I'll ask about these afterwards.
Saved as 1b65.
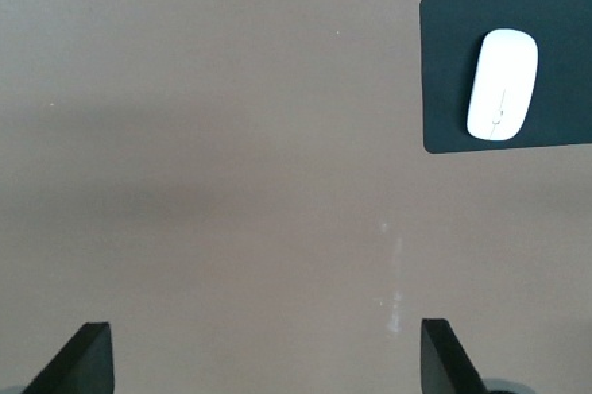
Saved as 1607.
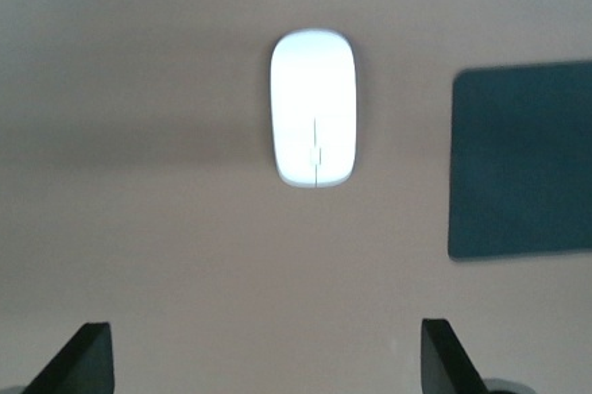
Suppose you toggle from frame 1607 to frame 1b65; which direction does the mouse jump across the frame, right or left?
right

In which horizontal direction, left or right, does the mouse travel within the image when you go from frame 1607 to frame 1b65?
right

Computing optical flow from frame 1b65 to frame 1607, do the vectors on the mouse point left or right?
left

